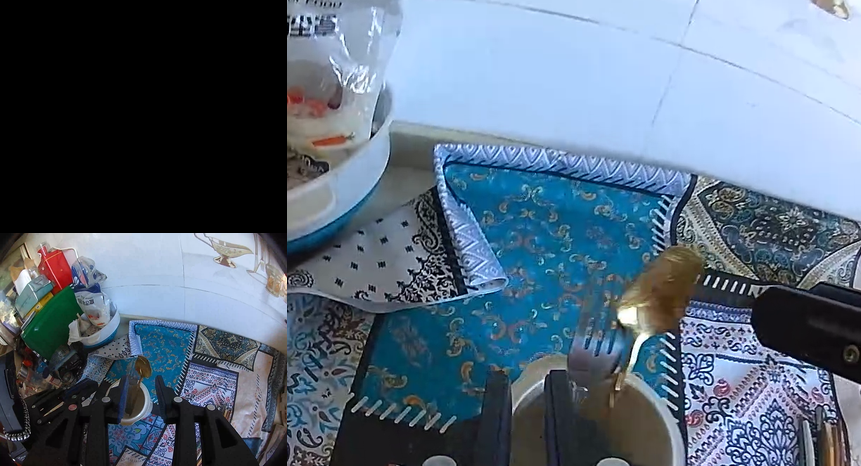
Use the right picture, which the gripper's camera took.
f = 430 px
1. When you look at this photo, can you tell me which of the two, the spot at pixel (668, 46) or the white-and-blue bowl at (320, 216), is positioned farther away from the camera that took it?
the spot at pixel (668, 46)
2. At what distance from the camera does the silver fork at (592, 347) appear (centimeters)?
about 17.9 cm
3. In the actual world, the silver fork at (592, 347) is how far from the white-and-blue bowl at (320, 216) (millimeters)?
about 173 mm
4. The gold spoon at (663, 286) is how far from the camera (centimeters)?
about 16.5 cm
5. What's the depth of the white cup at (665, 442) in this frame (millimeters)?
about 180 mm
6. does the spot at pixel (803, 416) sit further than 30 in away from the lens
no
